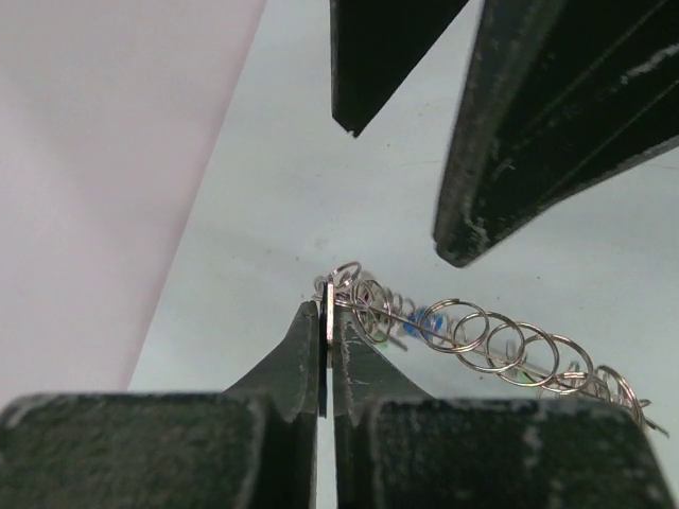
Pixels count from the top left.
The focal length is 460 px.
Say the depth of point (x=549, y=196). Measure in cm. A rough figure will do. Number only.
Answer: 11
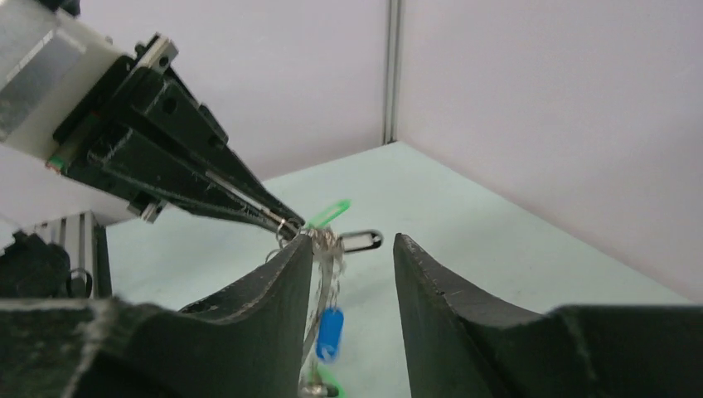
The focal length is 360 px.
Say the depth of point (x=143, y=284). Measure in cm. A rough figure will do. Number only.
Answer: 54
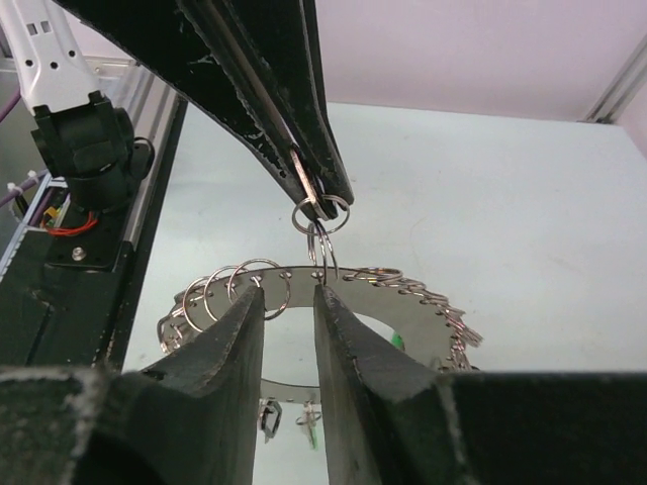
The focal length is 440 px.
Say the depth of point (x=614, y=165). Measure in cm. A rough figure will do. Number only.
Answer: 69
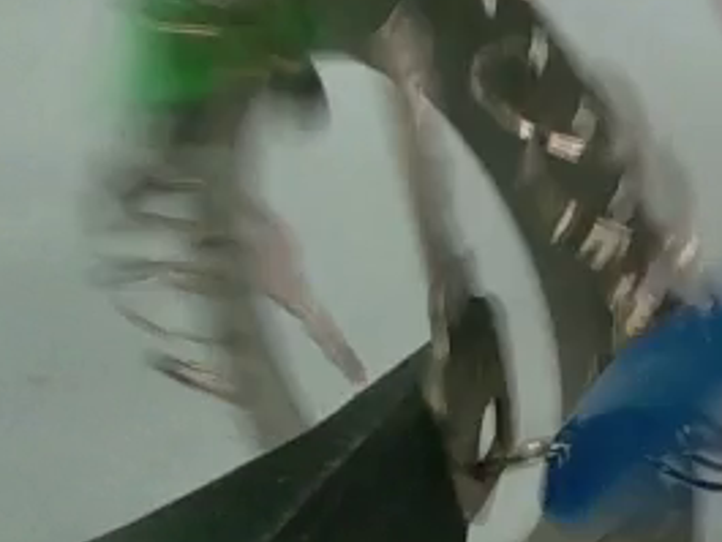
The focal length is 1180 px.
Say the depth of point (x=61, y=186). Measure in cm. A rough figure will do. Number only.
Answer: 49
